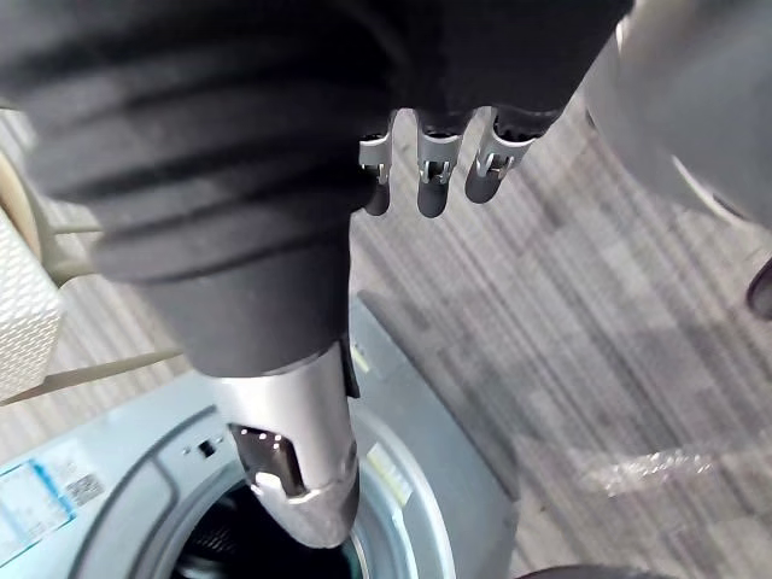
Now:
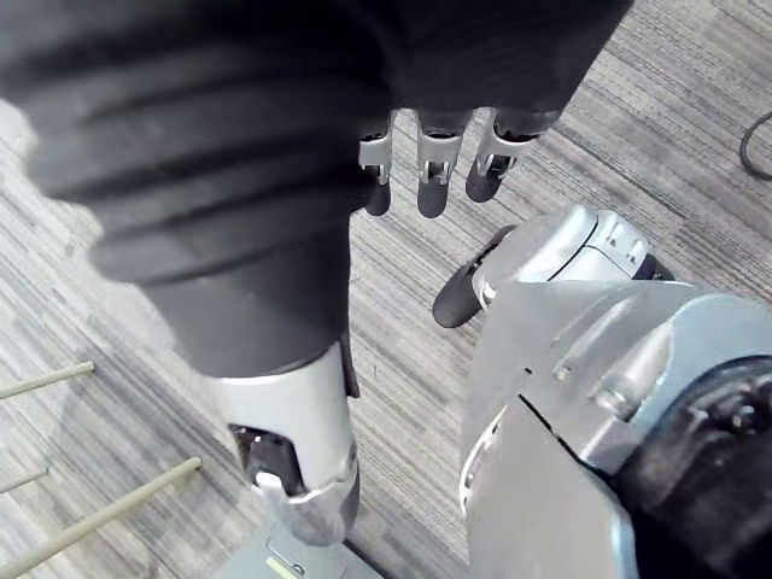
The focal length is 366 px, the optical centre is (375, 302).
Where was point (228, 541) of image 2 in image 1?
hidden
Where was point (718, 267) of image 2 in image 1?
out of view
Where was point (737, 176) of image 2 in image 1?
out of view
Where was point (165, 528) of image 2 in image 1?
hidden
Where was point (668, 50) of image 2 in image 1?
out of view
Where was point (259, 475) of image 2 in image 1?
on the gripper
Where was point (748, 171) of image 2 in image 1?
out of view
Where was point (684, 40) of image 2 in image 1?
out of view
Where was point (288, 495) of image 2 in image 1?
on the gripper
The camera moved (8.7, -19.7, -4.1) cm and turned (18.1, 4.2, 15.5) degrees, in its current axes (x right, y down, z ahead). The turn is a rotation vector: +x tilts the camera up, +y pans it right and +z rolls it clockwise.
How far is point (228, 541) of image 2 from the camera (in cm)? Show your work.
In image 1: hidden, so can't triangulate
Estimated depth ≈ 84.6 cm
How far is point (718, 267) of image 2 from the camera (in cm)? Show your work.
In image 1: out of view, so can't triangulate
Estimated depth ≈ 49.8 cm
